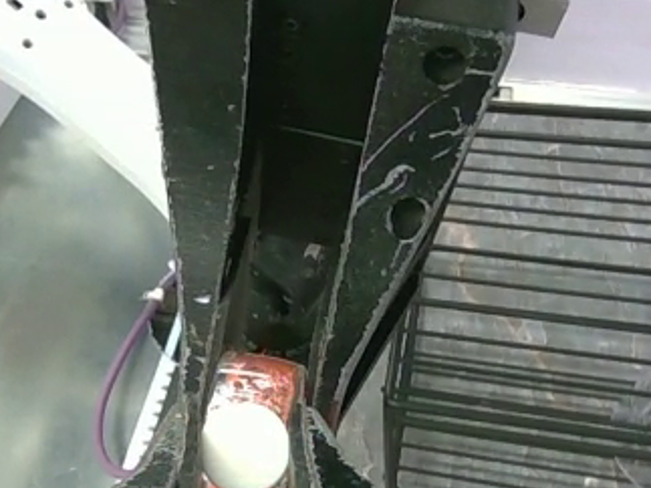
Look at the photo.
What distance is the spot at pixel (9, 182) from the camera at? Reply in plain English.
Looking through the camera, the spot at pixel (9, 182) is about 673 millimetres away.

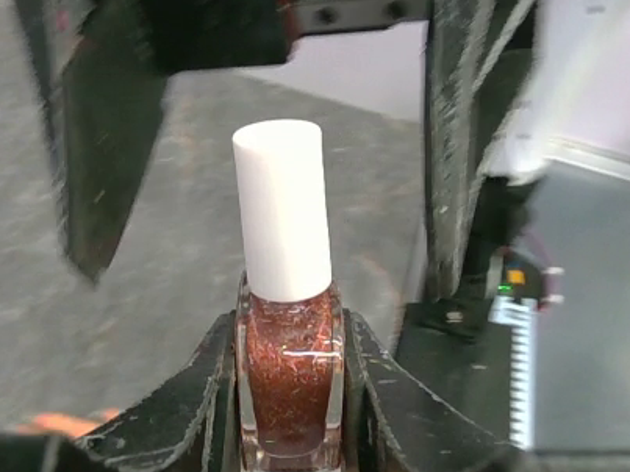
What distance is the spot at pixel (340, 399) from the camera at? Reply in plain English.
Looking through the camera, the spot at pixel (340, 399) is about 113 millimetres away.

